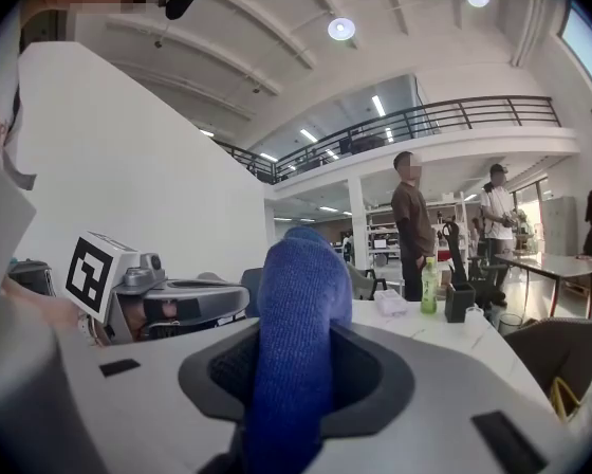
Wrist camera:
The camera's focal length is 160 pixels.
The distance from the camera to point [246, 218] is 218.5 centimeters.
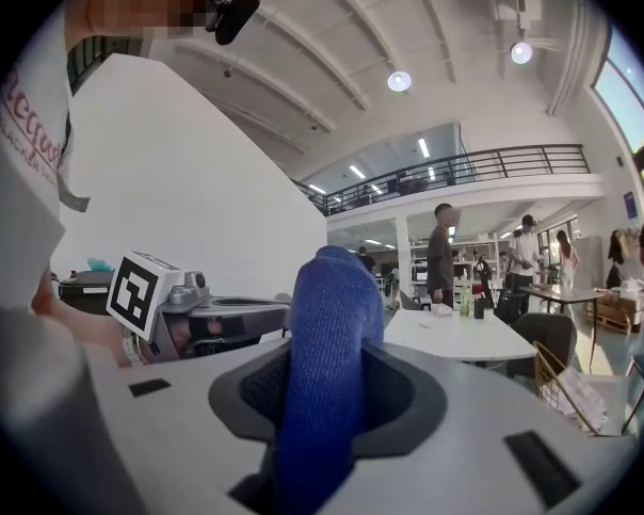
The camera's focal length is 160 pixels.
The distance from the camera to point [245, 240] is 172.9 centimeters.
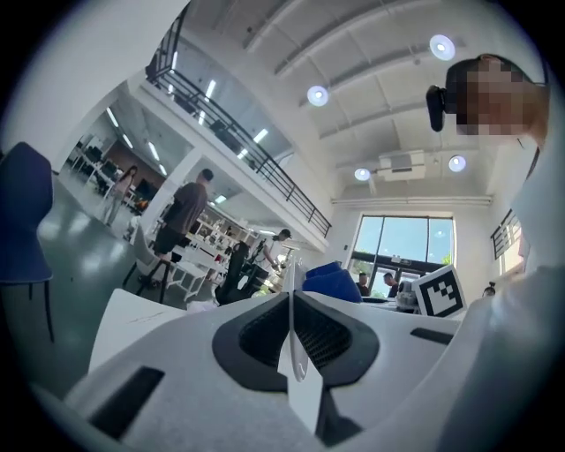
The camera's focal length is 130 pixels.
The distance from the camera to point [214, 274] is 290.0 centimeters.
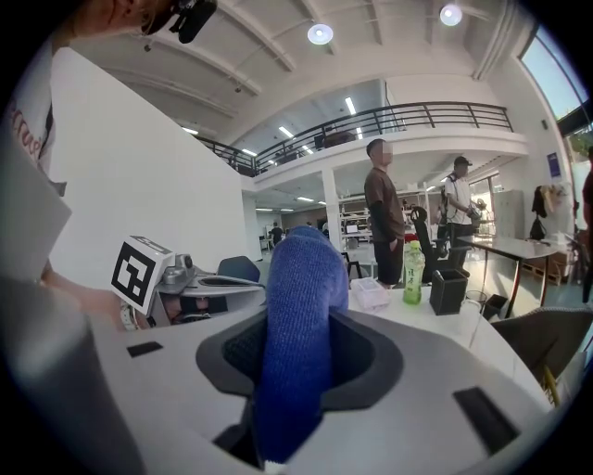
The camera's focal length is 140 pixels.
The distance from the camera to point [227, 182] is 188.3 centimeters.
